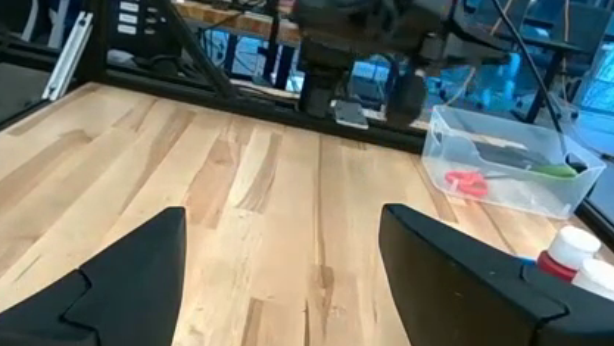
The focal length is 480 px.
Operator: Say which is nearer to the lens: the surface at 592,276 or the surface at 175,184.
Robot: The surface at 592,276.
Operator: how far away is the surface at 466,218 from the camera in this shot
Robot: About 59.6 centimeters.
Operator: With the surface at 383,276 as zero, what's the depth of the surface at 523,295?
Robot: About -37.6 centimeters.
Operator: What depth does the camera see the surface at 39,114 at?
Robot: About 57.4 centimeters.
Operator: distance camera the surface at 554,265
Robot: About 36.9 centimeters.
